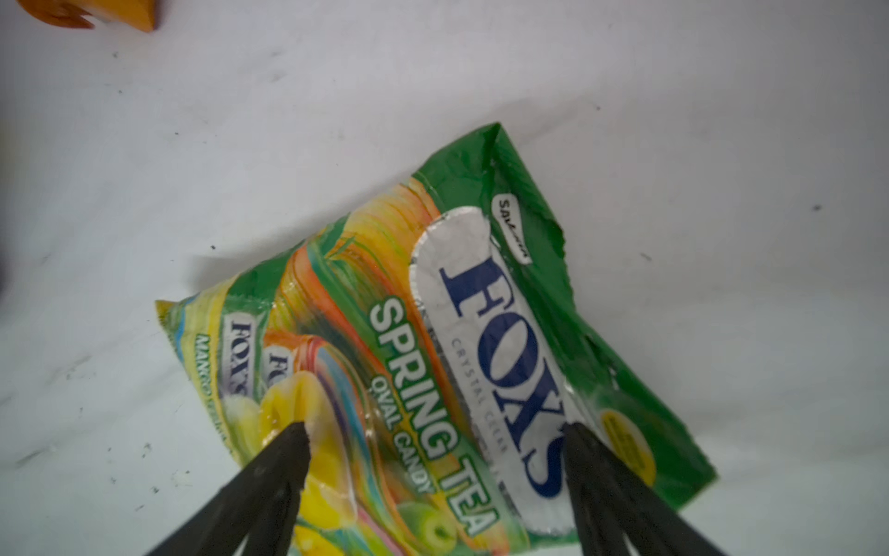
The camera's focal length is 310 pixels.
(1) Gripper aimed at the green packet seen at column 409, row 334, within 0.8 inches? (yes/no)
Solution: No.
(2) Along the gripper's forward direction, how far do the fingertips have left to the green packet seen at column 409, row 334? Use inches. Answer in a sentence.
Solution: I'd say 0.4 inches.
